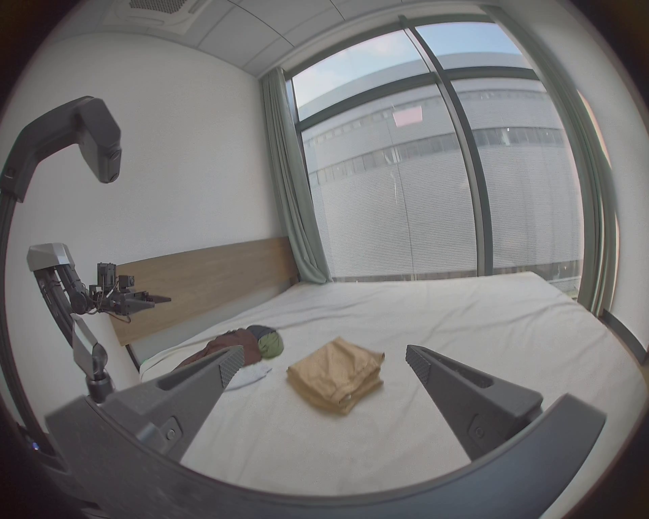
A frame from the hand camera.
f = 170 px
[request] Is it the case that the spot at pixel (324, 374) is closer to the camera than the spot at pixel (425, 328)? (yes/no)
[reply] yes
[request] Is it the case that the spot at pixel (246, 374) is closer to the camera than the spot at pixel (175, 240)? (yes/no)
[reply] yes
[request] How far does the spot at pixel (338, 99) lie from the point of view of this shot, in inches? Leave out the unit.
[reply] 53
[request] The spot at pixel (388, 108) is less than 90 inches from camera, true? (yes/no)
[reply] yes
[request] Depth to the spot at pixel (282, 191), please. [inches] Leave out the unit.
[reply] 60
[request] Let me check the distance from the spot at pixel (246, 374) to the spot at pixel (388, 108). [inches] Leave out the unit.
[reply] 79
